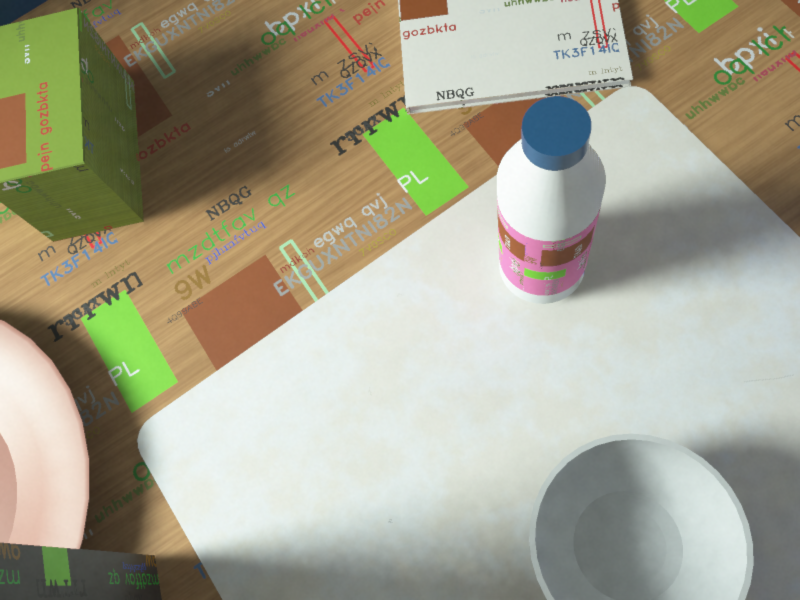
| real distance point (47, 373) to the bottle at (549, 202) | 324 millimeters. |
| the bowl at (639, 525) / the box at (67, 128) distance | 401 millimeters. |
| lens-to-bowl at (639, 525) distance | 434 millimeters. |
